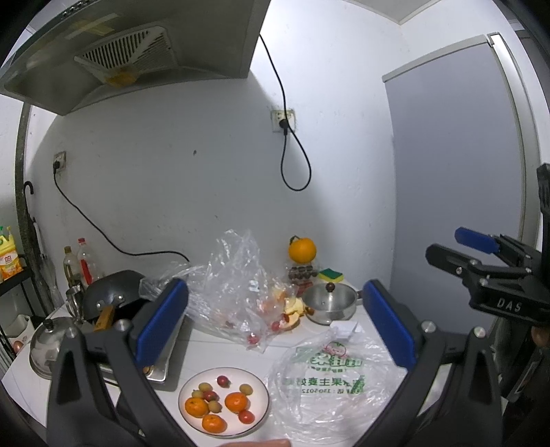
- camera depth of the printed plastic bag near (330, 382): 0.34 m
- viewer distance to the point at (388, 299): 0.09 m
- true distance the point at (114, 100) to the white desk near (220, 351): 0.98 m
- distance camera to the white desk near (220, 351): 0.46 m
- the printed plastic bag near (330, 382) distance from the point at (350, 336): 0.12 m
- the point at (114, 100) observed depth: 0.56 m
